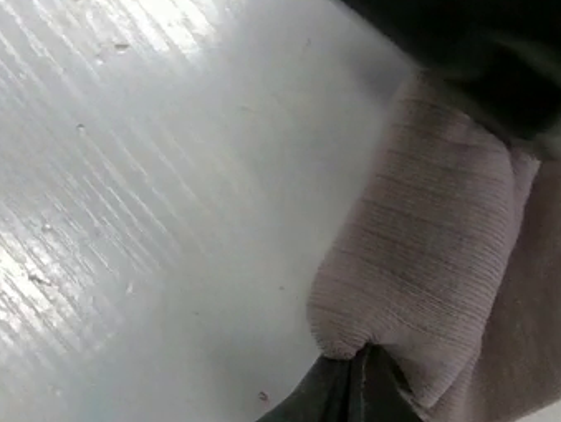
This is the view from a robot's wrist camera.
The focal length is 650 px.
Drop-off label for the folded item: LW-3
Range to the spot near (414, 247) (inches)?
about 5.3 inches
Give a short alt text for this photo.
Close-up of ribbed fabric by dark gripper parts
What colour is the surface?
Light grey
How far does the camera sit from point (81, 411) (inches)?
about 5.9 inches
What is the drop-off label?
LW-3
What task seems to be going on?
A gripper seems to be handling a piece of soft, ribbed fabric on a smooth surface.
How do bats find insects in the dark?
Many bats use echolocation, making calls and listening for the echoes.
